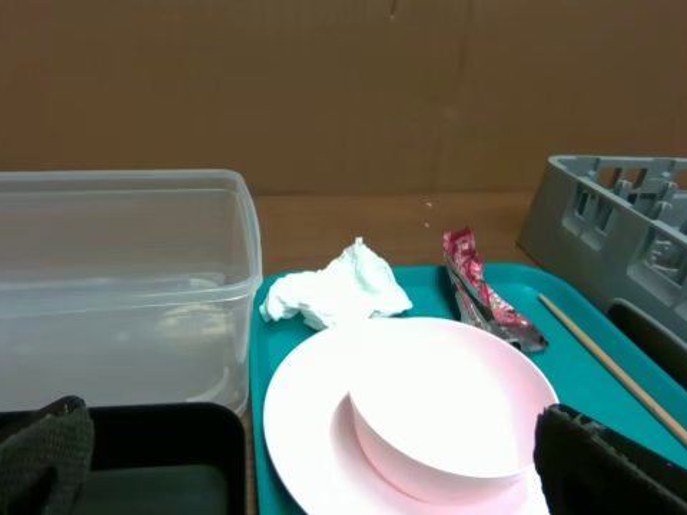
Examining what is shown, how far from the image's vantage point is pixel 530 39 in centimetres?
60.0

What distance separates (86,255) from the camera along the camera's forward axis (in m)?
0.39

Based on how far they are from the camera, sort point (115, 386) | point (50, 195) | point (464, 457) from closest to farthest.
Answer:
point (115, 386) → point (464, 457) → point (50, 195)

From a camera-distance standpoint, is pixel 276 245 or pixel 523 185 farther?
pixel 523 185

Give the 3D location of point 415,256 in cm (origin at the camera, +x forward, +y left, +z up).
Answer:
(51.1, -7.8, 0.1)

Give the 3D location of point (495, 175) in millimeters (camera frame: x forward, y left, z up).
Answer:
(687, -220, 119)

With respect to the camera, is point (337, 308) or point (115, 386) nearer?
point (115, 386)

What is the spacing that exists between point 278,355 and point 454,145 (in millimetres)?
427

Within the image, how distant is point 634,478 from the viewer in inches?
2.76

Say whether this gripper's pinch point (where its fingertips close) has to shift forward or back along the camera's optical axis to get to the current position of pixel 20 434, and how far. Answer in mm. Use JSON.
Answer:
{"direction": "back", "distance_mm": 24}

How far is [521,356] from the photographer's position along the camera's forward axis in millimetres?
308

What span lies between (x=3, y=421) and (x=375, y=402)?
214 millimetres

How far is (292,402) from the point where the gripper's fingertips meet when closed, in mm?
207

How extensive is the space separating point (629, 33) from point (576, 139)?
0.14 m

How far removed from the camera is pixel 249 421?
0.29 m

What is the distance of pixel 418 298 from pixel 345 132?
0.885ft

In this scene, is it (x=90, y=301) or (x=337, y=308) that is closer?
(x=90, y=301)

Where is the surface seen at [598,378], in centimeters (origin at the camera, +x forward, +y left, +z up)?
(36.2, -19.4, -9.2)

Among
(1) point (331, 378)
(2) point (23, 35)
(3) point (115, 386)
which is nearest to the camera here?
(3) point (115, 386)

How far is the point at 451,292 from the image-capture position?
0.44 meters

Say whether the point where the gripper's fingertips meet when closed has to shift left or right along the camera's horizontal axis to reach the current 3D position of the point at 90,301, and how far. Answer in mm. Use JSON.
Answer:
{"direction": "left", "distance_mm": 119}

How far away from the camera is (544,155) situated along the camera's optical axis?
69.0 centimetres

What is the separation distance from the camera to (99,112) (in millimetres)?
521

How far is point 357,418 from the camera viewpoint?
10.26 inches

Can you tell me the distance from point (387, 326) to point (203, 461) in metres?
0.16

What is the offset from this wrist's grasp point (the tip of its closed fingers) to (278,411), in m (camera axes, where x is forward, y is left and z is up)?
(0.185, 0.033, -0.059)

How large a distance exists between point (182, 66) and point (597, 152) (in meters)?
0.59
